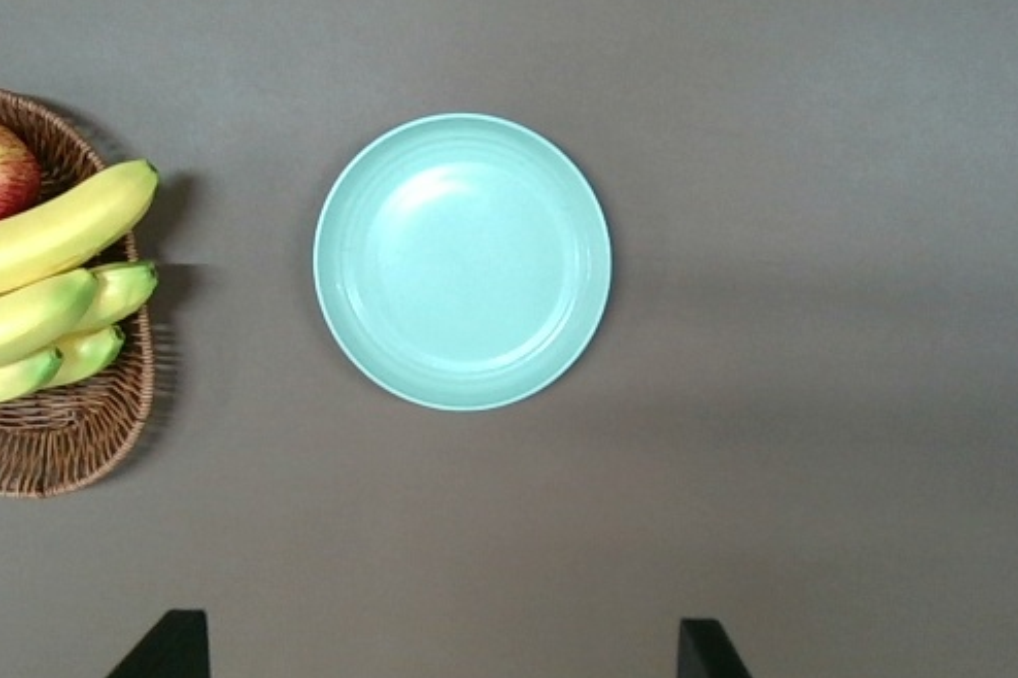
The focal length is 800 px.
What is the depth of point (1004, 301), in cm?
56.3
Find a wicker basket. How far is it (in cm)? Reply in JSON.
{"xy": [50, 444], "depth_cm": 57.6}
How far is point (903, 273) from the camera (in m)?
0.56
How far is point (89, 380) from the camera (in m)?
0.57
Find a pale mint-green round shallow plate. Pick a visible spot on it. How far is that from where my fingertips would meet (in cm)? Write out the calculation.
Where the fingertips would meet: at (444, 663), depth ~ 16.4 cm
Pale mint-green round shallow plate: at (462, 248), depth ~ 55.2 cm
Ahead = object depth - fingertip depth = 55.2 - 16.4 = 38.8 cm
Right of the fingertips ~ -1.2 cm
Down from the fingertips ~ -14.0 cm
Total distance = sqrt(ahead**2 + right**2 + down**2) = sqrt(38.8**2 + (-1.2)**2 + (-14.0)**2) = 41.3 cm
